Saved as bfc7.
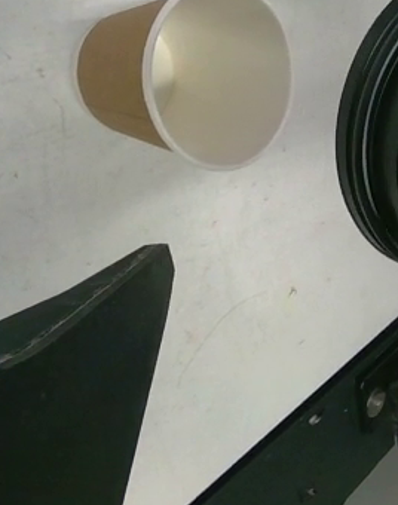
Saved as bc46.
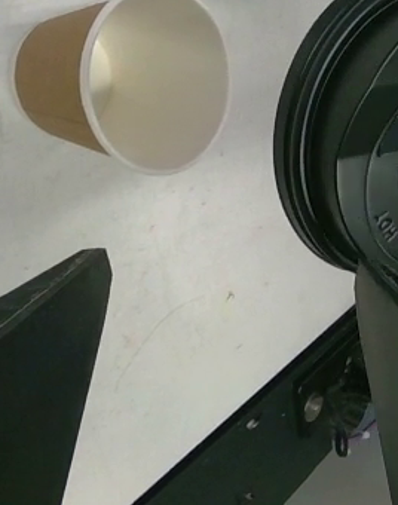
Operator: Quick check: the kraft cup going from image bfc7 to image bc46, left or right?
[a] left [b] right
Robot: [a]
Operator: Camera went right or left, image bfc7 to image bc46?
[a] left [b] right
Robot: [b]
